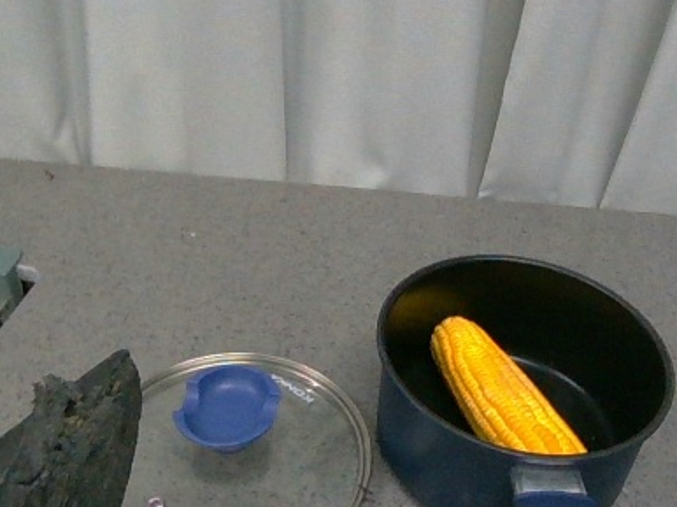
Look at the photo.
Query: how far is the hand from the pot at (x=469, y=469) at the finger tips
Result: 27.8 cm
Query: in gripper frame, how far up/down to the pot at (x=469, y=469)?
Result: down: 21.0 cm
